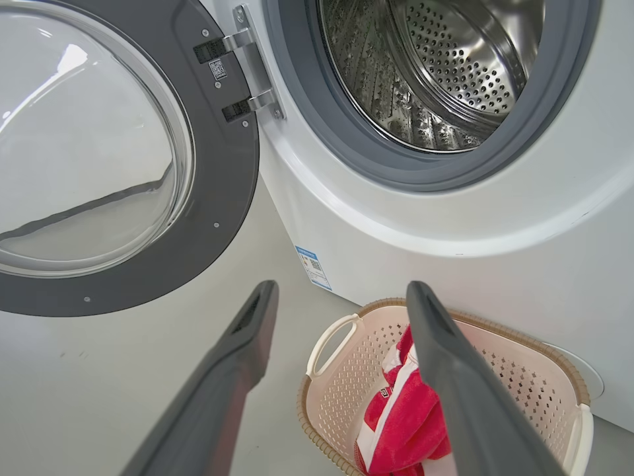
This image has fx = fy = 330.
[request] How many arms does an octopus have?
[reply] An octopus has eight arms.
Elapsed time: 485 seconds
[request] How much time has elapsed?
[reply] 485 seconds have elapsed.
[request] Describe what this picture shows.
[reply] Two dark gripper fingers reach toward a cream basket holding a red and white fabric item, in front of a white front-loading washing machine with its door open.
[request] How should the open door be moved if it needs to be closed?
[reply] Swing it gently on its hinge and push it until it latches, keeping the opening clear.
[request] Which is at a greater distance from the camera, pixel (x=598, y=38) or pixel (x=425, y=182)?
[reply] pixel (x=425, y=182)
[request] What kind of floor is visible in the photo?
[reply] It is a plain, smooth, light grey floor.
[request] ok so the clothes at (x=405, y=417) and the basket at (x=339, y=390), which one is further away from the camera in this shot
[reply] basket
